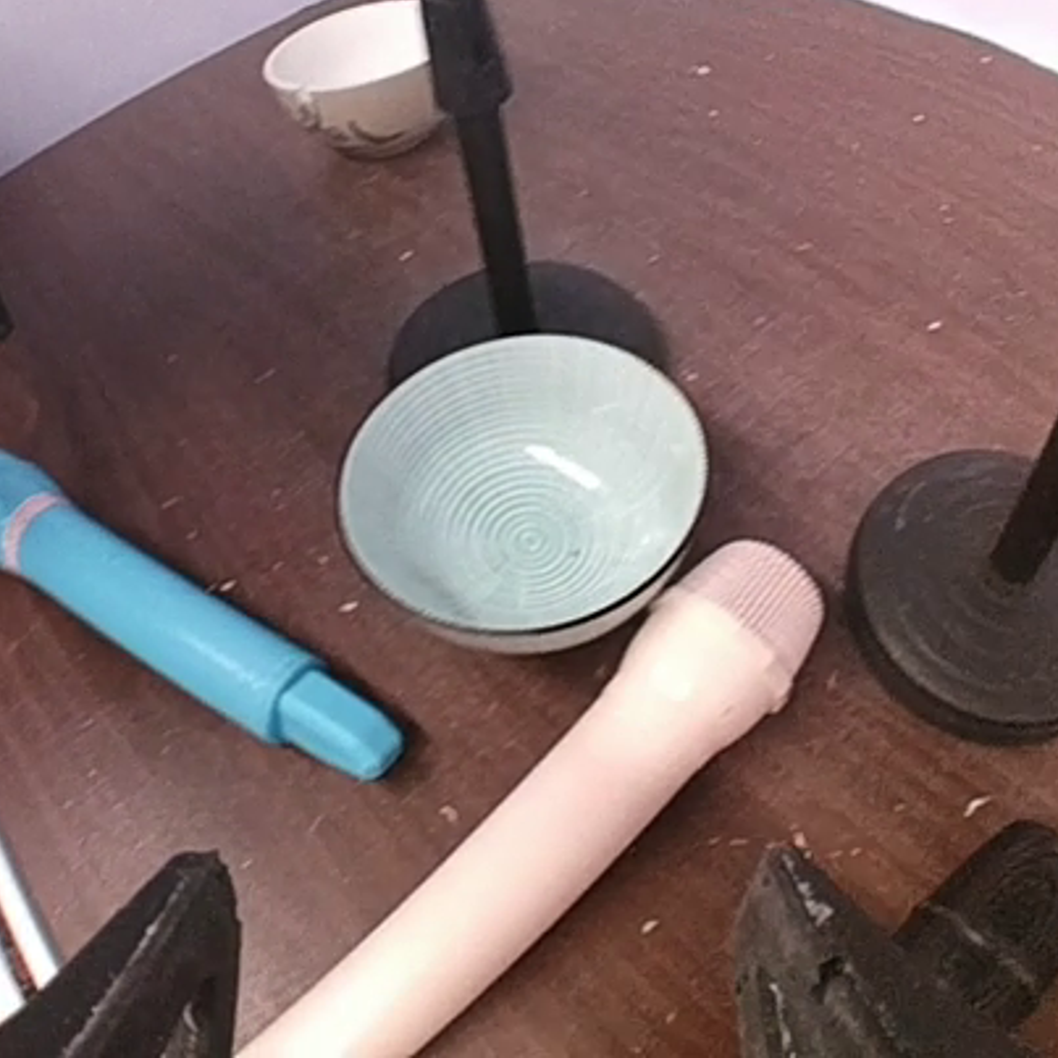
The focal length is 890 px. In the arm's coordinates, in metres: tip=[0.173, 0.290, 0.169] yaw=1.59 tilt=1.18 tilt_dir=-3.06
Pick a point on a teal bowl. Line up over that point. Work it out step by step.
Teal bowl: at (523, 486)
Where the gripper would land: (582, 1015)
Error right in the image ≈ -0.007 m
Error up in the image ≈ 0.170 m
Image right, in the arm's axes = (cos(yaw), sin(yaw)) = (cos(1.59), sin(1.59)) = (-0.019, 1.000)
Image up, in the arm's axes = (-sin(yaw), cos(yaw)) = (-1.000, -0.019)
Move = error right · image right + error up · image up = -0.007 · (-0.019, 1.000) + 0.170 · (-1.000, -0.019) = (-0.170, -0.010) m
New position = tip + move = (0.173, 0.290) + (-0.170, -0.010) = (0.003, 0.280) m
Length of the move = √((-0.170)² + (-0.010)²) = 0.170 m
Lined up before moving (within 0.02 m)? 0.170 ≥ 0.02, so no
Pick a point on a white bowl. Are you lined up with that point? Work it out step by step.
White bowl: at (355, 87)
Where the gripper would land: (582, 1015)
Error right in the image ≈ -0.074 m
Error up in the image ≈ 0.408 m
Image right, in the arm's axes = (cos(yaw), sin(yaw)) = (cos(1.59), sin(1.59)) = (-0.019, 1.000)
Image up, in the arm's axes = (-sin(yaw), cos(yaw)) = (-1.000, -0.019)
Move = error right · image right + error up · image up = -0.074 · (-0.019, 1.000) + 0.408 · (-1.000, -0.019) = (-0.407, -0.082) m
New position = tip + move = (0.173, 0.290) + (-0.407, -0.082) = (-0.234, 0.208) m
Length of the move = √((-0.407)² + (-0.082)²) = 0.415 m
Lined up (within 0.02 m)? 0.415 ≥ 0.02, so no
